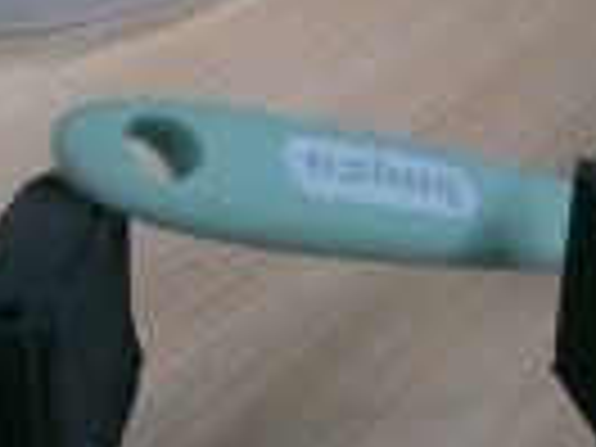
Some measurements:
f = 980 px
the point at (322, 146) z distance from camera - 9.7cm
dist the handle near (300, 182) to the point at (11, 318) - 3.0cm
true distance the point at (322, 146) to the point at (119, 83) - 6.7cm
